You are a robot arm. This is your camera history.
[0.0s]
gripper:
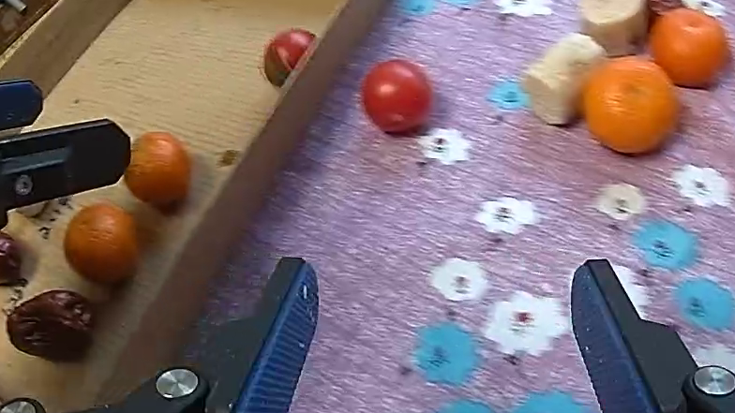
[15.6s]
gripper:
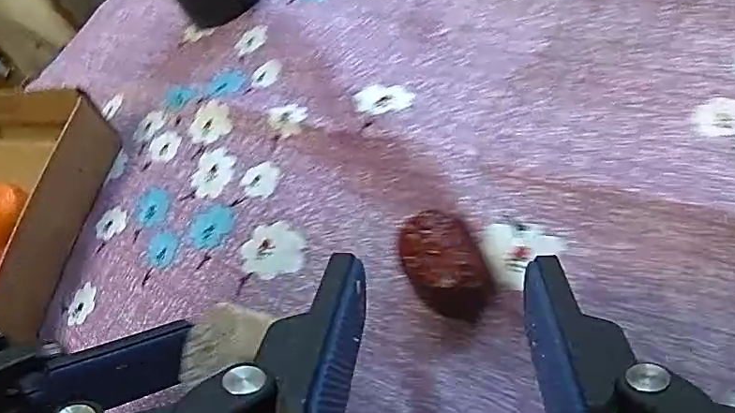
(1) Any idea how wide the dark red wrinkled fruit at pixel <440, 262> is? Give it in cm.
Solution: ~2.2 cm.
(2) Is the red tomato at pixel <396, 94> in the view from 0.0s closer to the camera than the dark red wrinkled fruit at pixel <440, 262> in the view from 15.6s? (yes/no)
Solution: No.
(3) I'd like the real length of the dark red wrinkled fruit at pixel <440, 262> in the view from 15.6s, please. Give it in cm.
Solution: ~3.4 cm.
